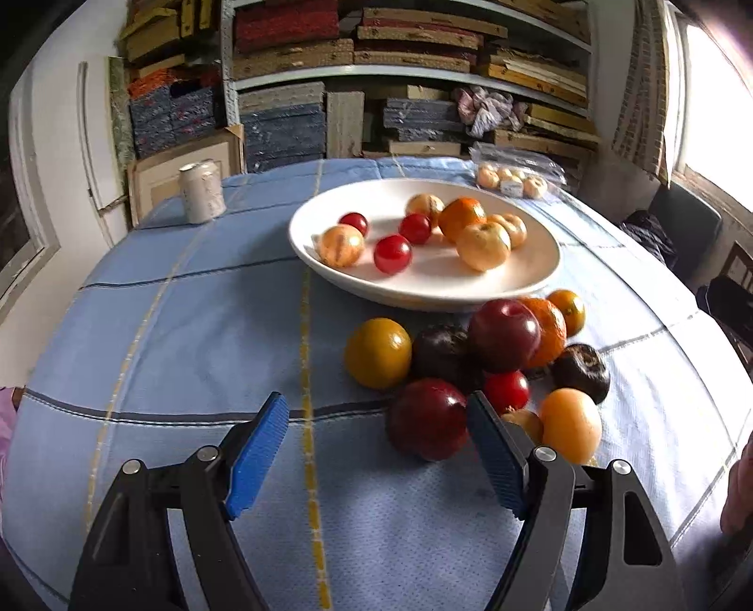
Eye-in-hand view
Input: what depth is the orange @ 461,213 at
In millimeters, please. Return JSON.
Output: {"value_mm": 244}
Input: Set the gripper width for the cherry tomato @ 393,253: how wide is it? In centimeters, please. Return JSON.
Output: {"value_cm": 3.1}
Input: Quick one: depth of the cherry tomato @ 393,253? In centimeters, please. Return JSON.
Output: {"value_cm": 21.4}
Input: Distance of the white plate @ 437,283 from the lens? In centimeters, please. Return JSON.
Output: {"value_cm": 22.5}
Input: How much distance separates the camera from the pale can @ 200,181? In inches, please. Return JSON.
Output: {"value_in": 12.2}
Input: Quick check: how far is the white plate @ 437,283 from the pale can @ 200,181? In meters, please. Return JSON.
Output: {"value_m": 0.345}
